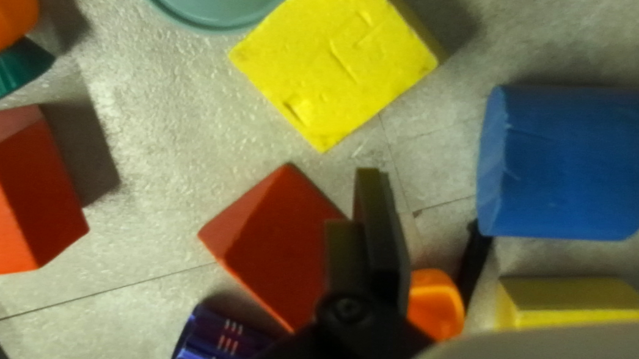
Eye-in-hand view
The point at (267,41) vs the point at (448,245): is the first one nearer the camera? True or false? true
The point at (535,255) vs the point at (403,251): is the first one nearer the camera? True or false? false
The point at (550,100) vs the point at (418,230): is the first one nearer the camera? True or false? true
Give the depth of the point at (69,330) relative to the camera. In cm, please. No need to be exact. Reply in plain English. 25 cm or so.
